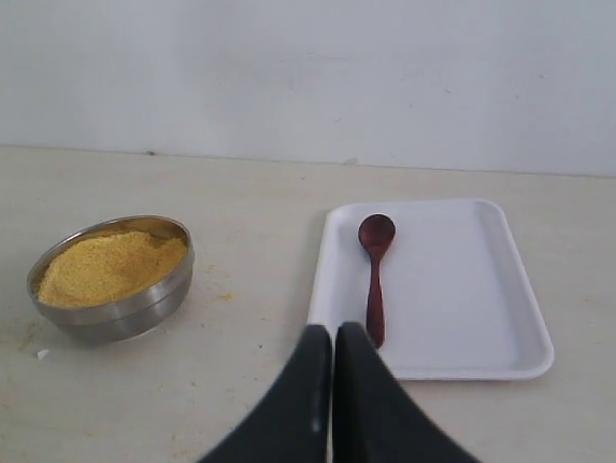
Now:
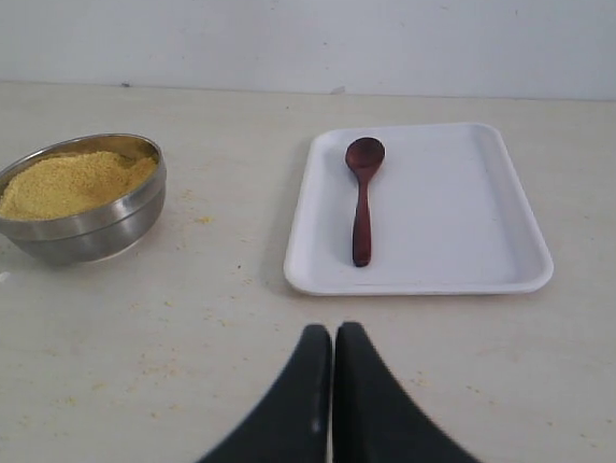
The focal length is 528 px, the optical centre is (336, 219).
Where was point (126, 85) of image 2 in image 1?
[151, 153]
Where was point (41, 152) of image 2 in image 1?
[79, 234]
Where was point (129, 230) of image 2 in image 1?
[160, 313]
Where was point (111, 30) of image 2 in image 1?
[139, 105]
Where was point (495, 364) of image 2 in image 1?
[500, 453]
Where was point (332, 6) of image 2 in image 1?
[346, 89]
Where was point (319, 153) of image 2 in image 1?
[334, 228]
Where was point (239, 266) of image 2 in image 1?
[260, 346]
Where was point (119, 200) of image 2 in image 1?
[153, 287]
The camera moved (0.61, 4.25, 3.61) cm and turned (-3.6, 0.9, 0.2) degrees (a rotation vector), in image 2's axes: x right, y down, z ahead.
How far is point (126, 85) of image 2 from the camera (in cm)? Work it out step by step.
In image 1: (151, 153)
Lens distortion: small
Without the rotation = (151, 153) rotated by (3.6, -0.9, -0.2) degrees = (139, 119)
Parallax in y = 119 - 85 = 34 px
Pixels from centre = 119 - 219 = -100 px
Depth = (focal length * move down - pixels from centre * move ahead) / parallax = (528 * 4.25 - (-100) * 3.61) / 34 = (2244 - (-361)) / 34 = 2605 / 34 = 76.6 cm
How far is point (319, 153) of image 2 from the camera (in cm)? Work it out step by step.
In image 1: (334, 228)
Lens distortion: small
Without the rotation = (334, 228) rotated by (3.6, -0.9, -0.2) degrees = (326, 195)
Parallax in y = 195 - 153 = 42 px
Pixels from centre = 195 - 219 = -24 px
Depth = (focal length * move down - pixels from centre * move ahead) / parallax = (528 * 4.25 - (-24) * 3.61) / 42 = (2244 - (-86.64)) / 42 = 2330.64 / 42 = 55.5 cm
